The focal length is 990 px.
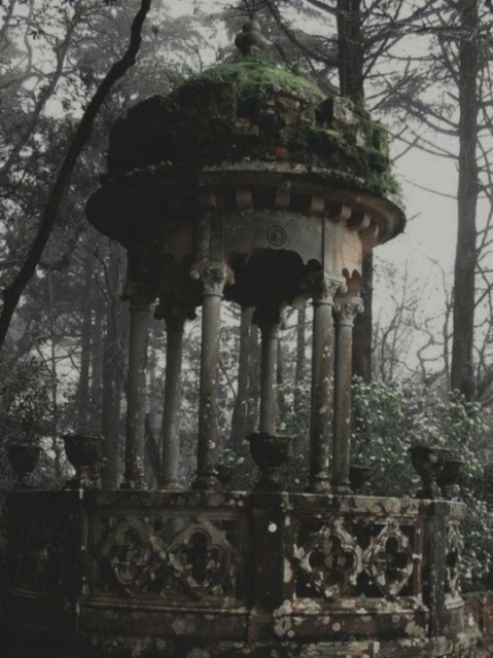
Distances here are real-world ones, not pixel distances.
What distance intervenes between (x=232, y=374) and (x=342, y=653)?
89.2 feet

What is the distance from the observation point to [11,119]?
2220 centimetres

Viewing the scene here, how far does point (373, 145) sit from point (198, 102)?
1.81 meters

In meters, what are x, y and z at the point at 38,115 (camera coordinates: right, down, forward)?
(-4.16, -4.27, 19.78)

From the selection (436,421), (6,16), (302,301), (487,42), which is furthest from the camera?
(6,16)

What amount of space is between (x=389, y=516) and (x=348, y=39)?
1005cm

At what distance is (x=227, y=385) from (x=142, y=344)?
23045 millimetres

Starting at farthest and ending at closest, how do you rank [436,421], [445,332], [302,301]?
[445,332] → [436,421] → [302,301]

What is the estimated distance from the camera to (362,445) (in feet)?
42.1

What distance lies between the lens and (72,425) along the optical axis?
28.0 m

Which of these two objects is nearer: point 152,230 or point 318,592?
point 318,592

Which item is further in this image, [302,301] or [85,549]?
[302,301]

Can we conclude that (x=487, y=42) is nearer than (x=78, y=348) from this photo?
Yes

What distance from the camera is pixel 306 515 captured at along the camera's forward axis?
7.52 metres

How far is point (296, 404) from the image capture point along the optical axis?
46.9 feet

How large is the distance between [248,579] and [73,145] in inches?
171

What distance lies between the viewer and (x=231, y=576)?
7395 millimetres

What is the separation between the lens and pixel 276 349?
11461 millimetres

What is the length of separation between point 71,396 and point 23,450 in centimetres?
2279

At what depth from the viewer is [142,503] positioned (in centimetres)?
753

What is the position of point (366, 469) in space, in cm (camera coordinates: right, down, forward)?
(129, 151, 1062)

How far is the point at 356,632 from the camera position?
24.5 feet

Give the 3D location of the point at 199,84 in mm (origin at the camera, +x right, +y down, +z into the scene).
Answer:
(-442, -2284, 9242)
